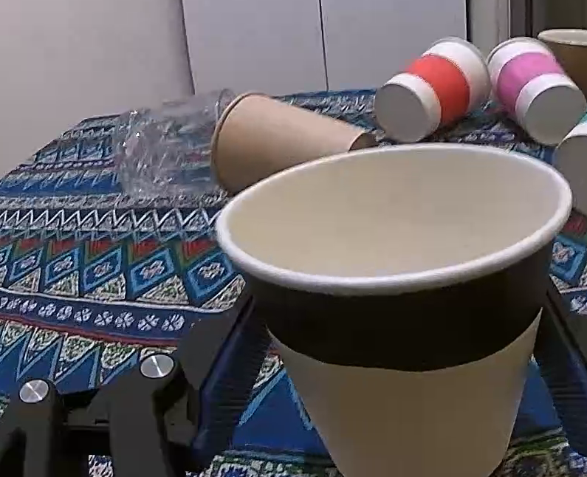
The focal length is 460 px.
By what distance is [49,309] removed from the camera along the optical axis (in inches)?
9.03

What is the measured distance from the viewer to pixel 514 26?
1.051 meters

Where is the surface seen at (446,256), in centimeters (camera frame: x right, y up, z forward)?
(4.0, -0.5, 11.6)

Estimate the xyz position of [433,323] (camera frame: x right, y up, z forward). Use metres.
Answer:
(0.022, -0.014, 0.070)

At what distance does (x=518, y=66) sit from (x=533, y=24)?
0.846m

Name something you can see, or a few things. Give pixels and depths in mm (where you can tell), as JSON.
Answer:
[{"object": "black band", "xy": [399, 320]}, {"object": "brown paper cup", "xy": [281, 146], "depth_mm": 254}]

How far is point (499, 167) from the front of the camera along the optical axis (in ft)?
0.330

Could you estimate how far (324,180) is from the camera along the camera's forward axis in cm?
11.5

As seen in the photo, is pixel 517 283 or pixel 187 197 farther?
pixel 187 197

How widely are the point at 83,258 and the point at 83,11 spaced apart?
96.1 cm

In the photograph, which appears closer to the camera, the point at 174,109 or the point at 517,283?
the point at 517,283

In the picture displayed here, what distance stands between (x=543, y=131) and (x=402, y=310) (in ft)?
0.985

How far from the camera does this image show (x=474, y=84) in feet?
1.119

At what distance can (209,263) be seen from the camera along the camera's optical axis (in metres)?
0.249

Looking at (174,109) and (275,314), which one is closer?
(275,314)

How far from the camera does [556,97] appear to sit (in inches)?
11.09

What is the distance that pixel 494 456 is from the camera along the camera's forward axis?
0.105 metres

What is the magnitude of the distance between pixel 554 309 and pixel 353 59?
1.510 meters
